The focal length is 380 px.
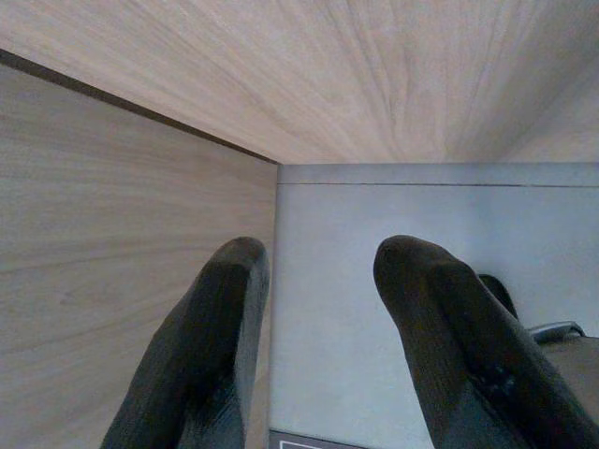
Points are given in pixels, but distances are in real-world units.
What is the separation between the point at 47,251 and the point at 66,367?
0.325 feet

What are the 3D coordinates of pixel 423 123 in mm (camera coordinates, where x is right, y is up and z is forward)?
(126, 97, 387)

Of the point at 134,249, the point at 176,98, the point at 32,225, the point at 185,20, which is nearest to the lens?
the point at 185,20

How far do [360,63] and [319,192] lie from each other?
1.610ft

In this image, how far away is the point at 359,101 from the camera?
323 millimetres

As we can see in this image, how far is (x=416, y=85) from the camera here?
0.925ft

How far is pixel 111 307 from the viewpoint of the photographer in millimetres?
358

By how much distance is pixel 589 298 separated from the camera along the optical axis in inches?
22.78

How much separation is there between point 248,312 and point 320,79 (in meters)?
0.236

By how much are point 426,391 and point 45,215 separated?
12.51 inches

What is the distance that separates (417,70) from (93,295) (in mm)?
326

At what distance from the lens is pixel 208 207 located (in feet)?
1.647

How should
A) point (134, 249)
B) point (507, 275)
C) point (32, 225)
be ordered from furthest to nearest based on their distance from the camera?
point (507, 275) → point (134, 249) → point (32, 225)

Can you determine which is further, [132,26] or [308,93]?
[308,93]

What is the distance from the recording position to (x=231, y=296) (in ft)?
0.222

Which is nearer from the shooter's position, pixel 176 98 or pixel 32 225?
pixel 32 225

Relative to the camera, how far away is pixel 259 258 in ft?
0.292

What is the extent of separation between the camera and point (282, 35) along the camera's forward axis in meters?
0.209

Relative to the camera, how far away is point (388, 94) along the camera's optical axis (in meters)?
0.302

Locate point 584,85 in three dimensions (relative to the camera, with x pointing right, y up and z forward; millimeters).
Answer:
(206, 95, 272)

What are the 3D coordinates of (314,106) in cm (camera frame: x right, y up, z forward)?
(1.2, 10.0, 34.0)

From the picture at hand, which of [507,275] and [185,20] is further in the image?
[507,275]

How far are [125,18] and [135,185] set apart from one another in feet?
0.699
